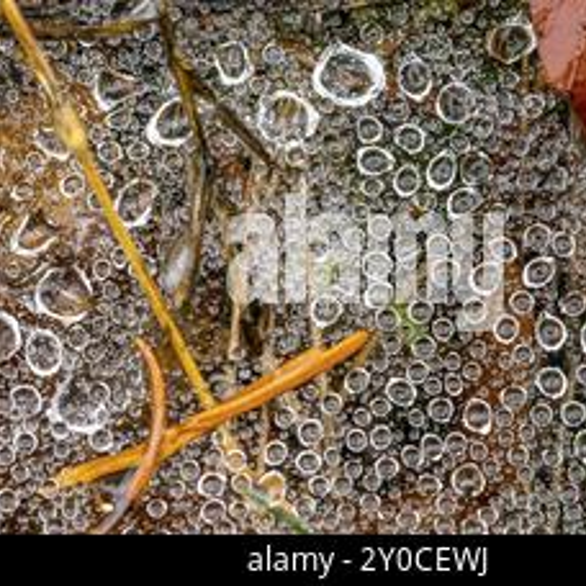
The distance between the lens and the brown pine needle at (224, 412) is 20.0cm.
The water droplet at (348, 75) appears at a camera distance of 20.1cm.
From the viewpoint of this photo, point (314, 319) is 20.1cm away.
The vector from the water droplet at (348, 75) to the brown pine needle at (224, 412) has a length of 3.6cm.
